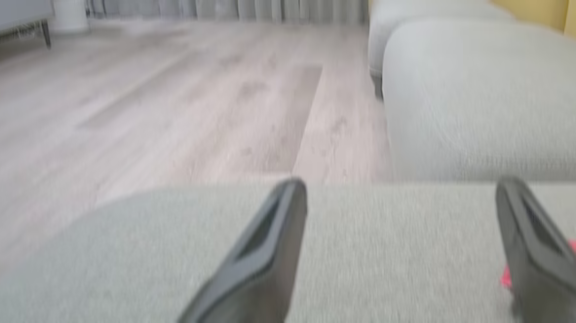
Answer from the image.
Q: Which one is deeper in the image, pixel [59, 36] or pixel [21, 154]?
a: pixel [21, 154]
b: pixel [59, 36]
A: b
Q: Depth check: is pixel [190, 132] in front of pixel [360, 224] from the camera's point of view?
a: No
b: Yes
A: a
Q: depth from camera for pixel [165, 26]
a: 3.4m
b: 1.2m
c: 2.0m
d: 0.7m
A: a
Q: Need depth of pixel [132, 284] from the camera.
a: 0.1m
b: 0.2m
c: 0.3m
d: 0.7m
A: c
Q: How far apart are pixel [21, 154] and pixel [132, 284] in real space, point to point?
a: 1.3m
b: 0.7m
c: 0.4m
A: a
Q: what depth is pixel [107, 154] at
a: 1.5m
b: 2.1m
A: a
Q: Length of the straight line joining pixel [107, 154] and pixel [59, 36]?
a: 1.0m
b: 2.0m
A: b
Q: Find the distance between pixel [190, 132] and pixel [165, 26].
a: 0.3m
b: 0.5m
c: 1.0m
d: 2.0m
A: d
